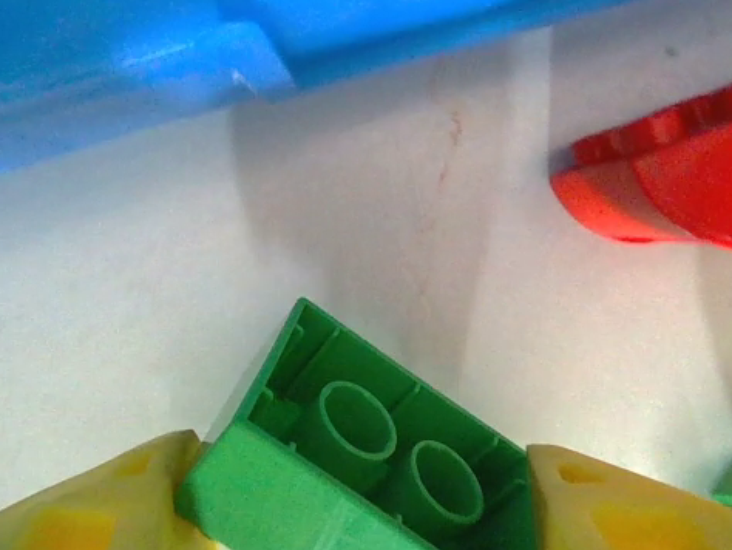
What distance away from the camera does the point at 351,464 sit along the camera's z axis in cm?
8.1

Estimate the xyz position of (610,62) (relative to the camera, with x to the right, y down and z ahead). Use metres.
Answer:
(0.046, -0.040, 0.112)

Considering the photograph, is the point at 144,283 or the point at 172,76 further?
the point at 144,283

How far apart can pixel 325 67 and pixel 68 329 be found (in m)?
0.067

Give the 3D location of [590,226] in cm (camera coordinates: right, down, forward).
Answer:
(4.1, -0.9, 11.2)

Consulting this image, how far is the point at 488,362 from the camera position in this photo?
0.378 ft

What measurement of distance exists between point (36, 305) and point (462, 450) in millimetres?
78

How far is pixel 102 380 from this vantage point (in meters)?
0.110

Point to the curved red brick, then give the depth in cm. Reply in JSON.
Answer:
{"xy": [714, 175], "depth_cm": 8.3}

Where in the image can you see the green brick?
(374, 492)

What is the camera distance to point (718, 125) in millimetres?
84

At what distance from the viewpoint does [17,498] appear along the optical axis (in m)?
0.111

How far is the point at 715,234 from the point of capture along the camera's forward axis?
8.4 cm

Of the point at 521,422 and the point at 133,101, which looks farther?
the point at 521,422

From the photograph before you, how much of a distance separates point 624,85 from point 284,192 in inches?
2.62

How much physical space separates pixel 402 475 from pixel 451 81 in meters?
0.069

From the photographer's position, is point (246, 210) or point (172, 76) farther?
point (246, 210)

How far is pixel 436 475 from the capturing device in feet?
0.297

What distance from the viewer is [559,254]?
114mm
